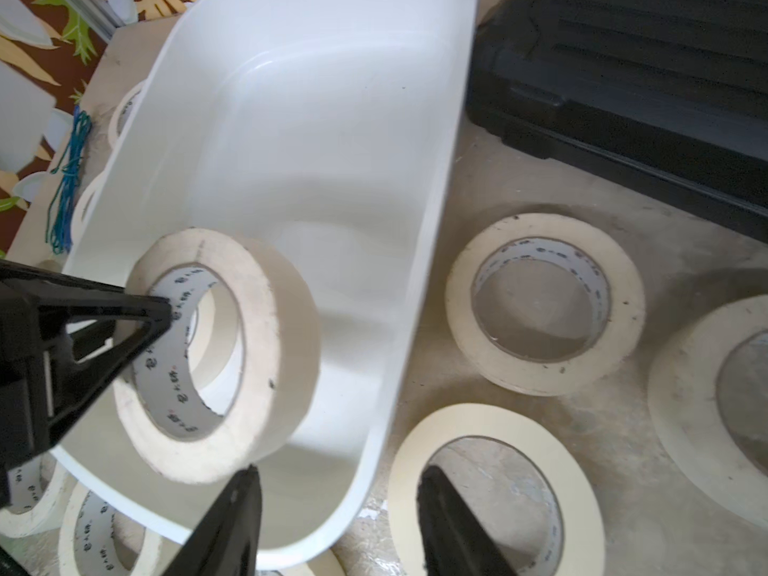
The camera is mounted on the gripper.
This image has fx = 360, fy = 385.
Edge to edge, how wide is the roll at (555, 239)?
I'd say 11.6 cm.

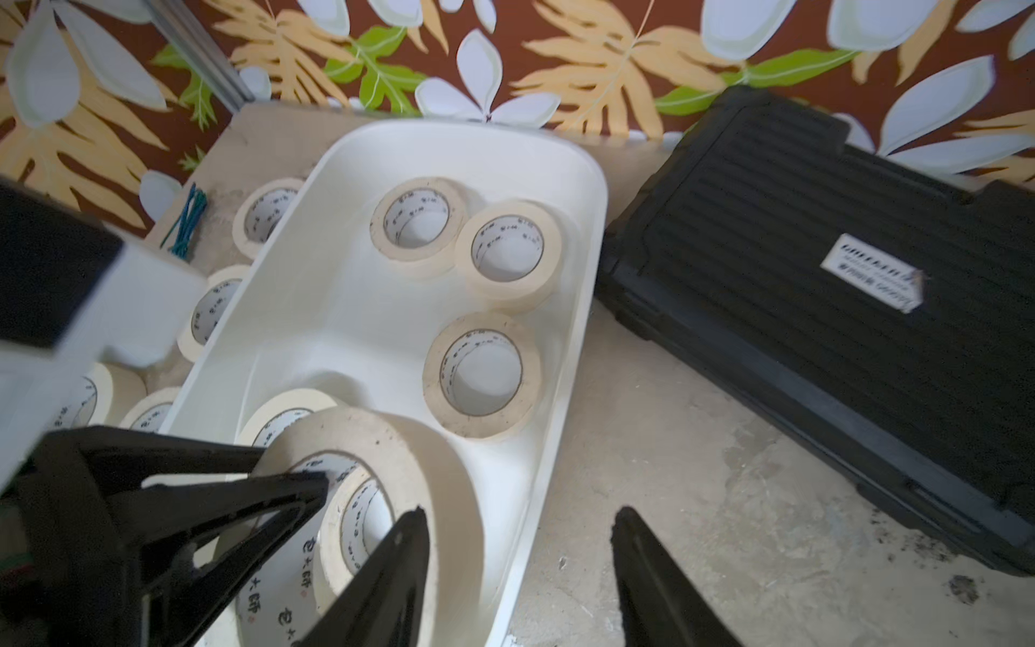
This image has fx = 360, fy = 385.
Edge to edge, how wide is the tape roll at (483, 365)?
I'd say 11.4 cm.

